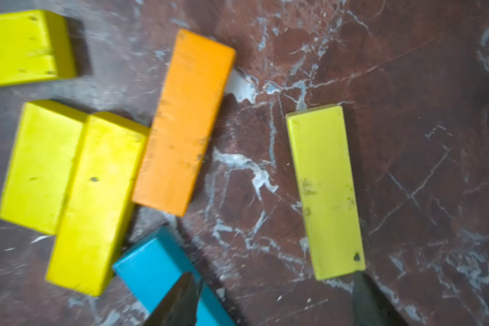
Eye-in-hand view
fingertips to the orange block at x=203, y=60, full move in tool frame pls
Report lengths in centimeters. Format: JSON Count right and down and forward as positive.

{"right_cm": -3.5, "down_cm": -5.2, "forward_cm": 7.4}

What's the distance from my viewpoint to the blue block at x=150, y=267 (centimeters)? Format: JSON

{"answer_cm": 15.2}

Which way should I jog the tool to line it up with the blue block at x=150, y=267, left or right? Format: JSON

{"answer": "left"}

